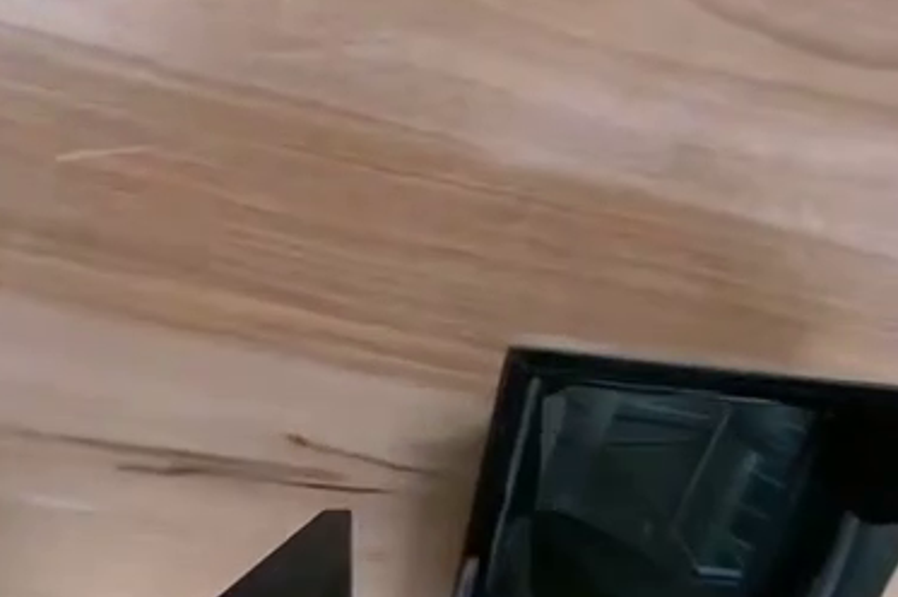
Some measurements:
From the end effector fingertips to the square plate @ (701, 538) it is 0.043 meters.
